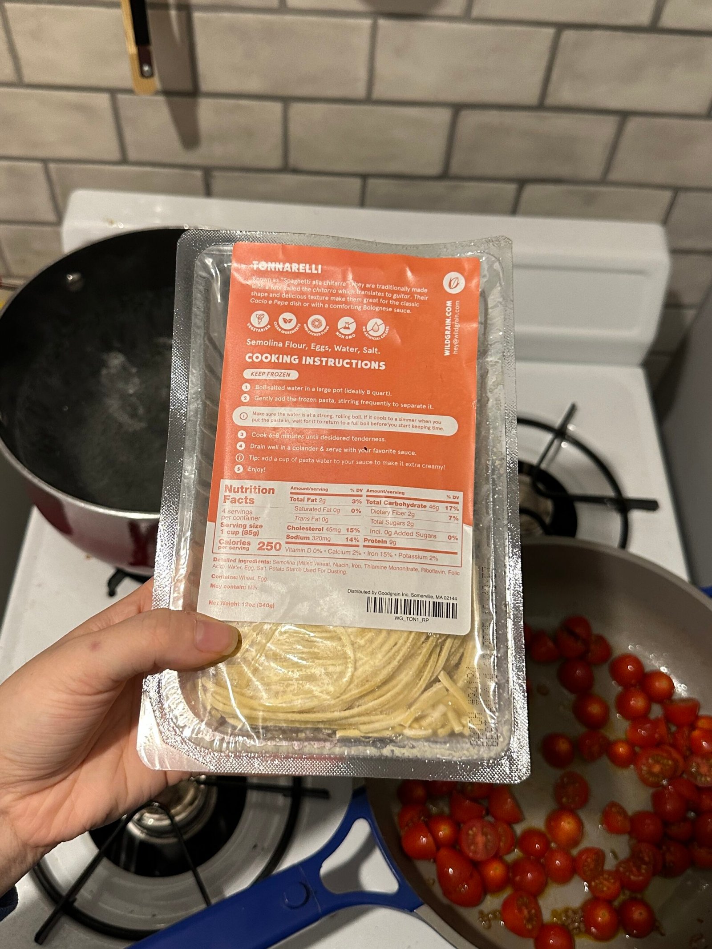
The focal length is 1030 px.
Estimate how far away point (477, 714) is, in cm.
42.1
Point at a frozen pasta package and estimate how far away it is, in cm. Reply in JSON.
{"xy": [344, 510], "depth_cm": 42.2}
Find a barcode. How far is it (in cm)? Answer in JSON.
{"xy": [412, 607], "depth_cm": 41.7}
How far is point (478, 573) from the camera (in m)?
0.435
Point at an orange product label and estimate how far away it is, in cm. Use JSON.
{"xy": [344, 439], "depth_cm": 42.9}
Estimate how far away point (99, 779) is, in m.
0.471
